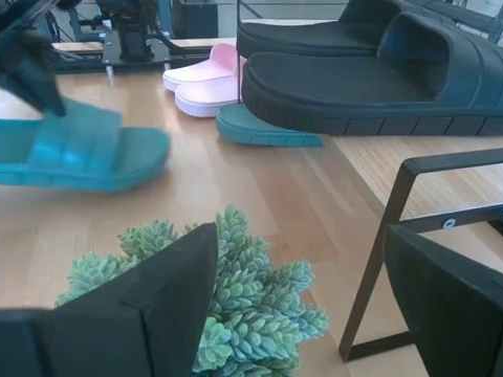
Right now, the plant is 6cm from the gripper tips.
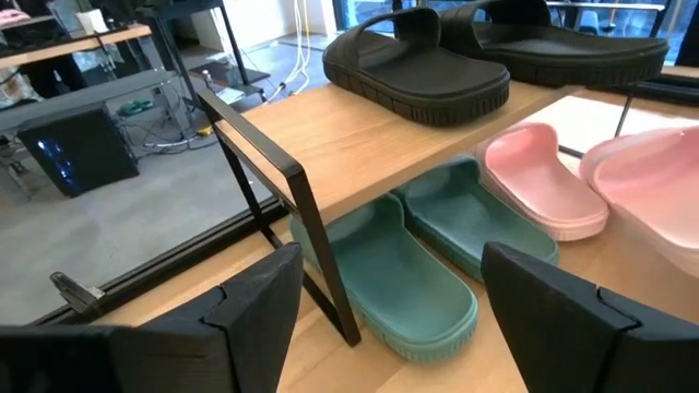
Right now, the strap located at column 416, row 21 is 34cm from the gripper tips.
